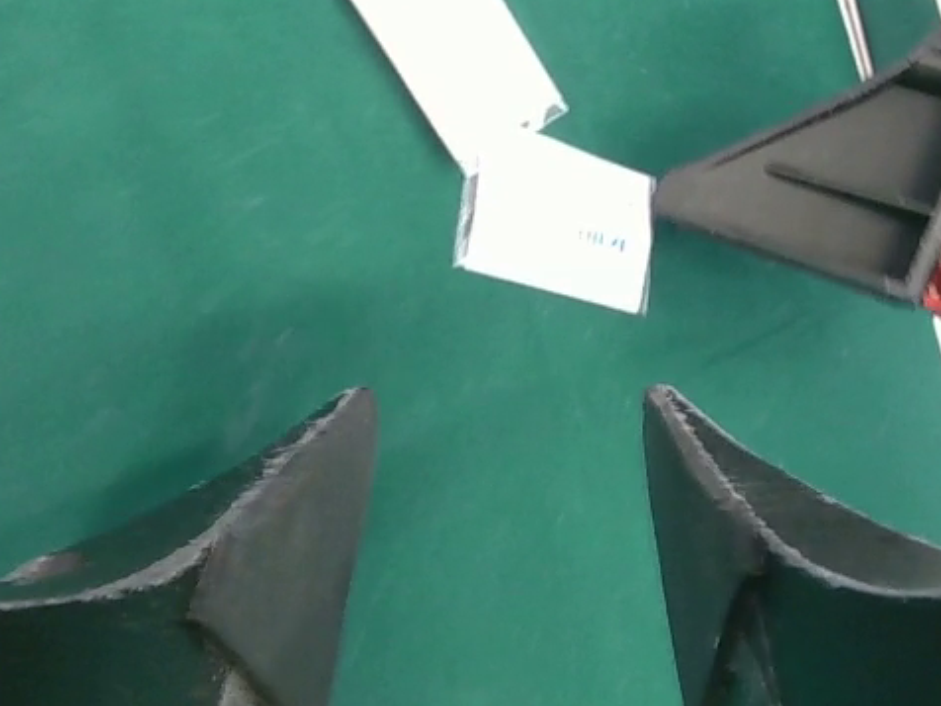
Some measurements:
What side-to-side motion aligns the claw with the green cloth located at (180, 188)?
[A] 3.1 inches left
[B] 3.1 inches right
[A] 3.1 inches left
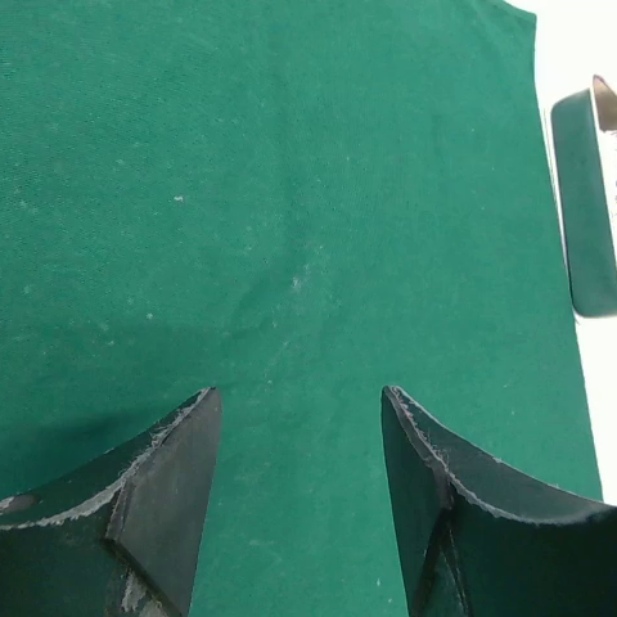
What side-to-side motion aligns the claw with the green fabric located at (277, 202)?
0.6 inches left
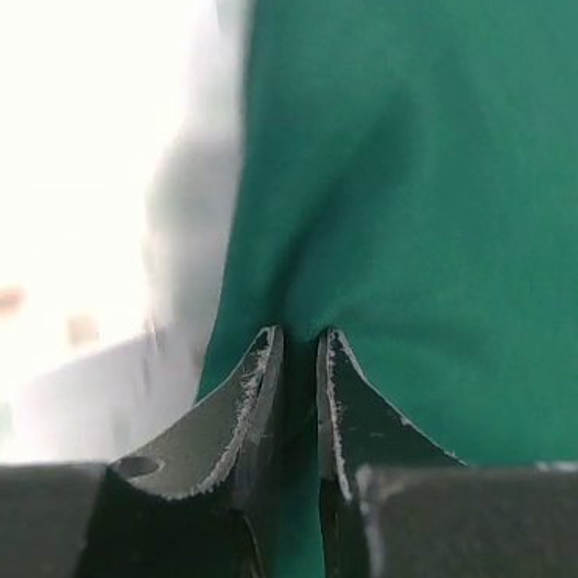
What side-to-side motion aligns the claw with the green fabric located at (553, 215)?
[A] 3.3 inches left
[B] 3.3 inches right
[B] 3.3 inches right
